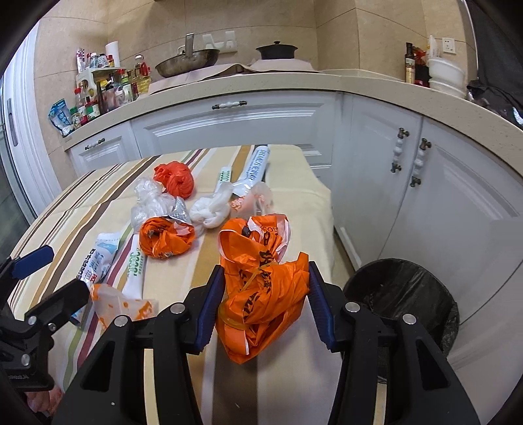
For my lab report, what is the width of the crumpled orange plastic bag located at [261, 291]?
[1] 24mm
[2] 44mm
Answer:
2
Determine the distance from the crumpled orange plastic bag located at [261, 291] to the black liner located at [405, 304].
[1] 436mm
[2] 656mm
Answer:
1
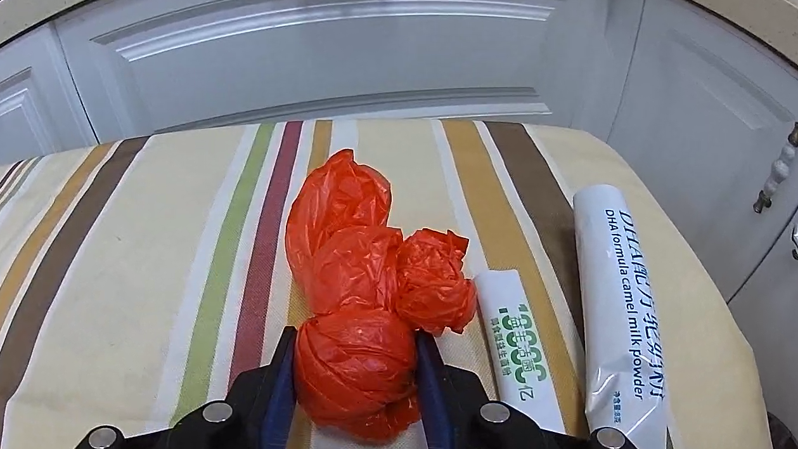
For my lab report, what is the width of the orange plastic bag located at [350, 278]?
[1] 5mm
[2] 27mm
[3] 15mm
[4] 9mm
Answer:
2
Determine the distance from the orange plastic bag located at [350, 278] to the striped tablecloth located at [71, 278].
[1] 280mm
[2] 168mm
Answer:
2
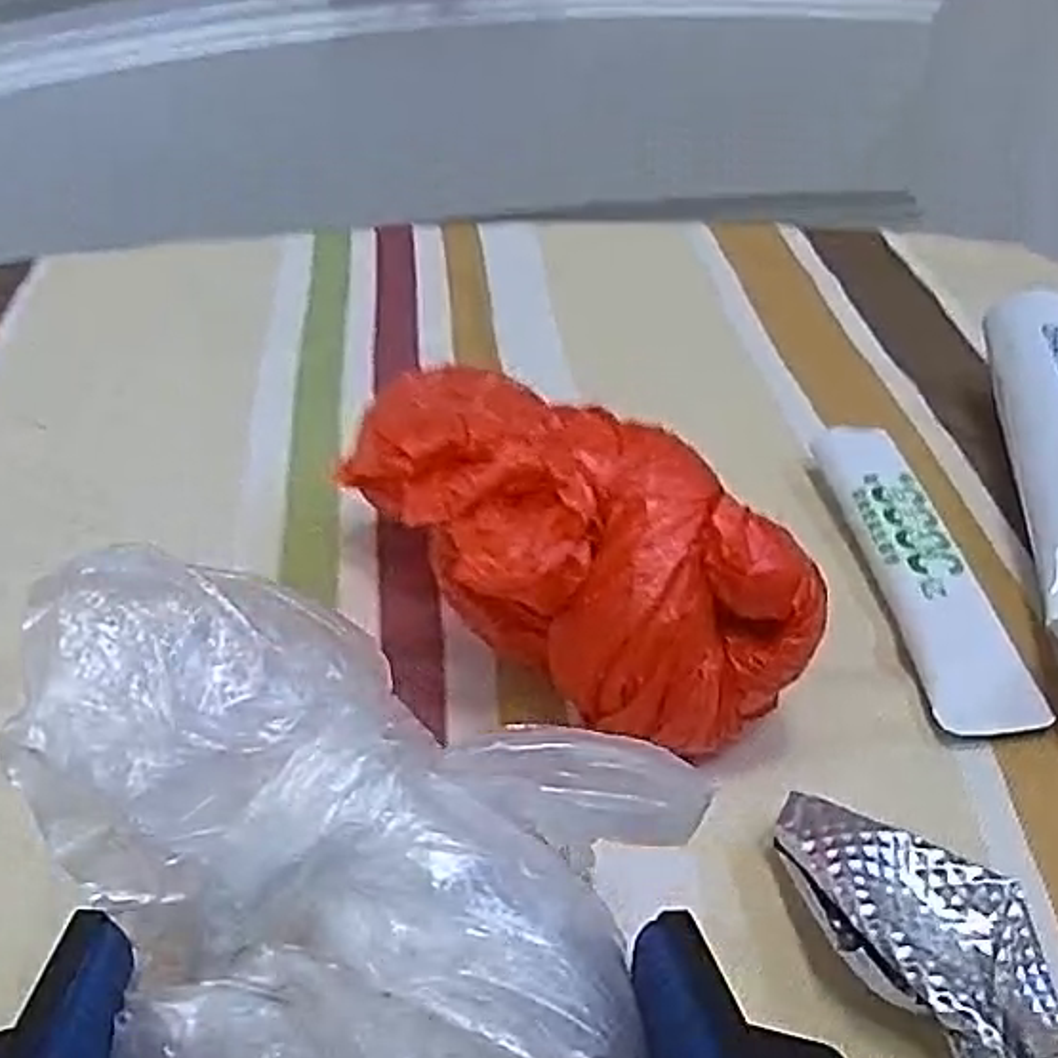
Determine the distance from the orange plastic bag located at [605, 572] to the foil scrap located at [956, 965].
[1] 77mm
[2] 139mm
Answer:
1
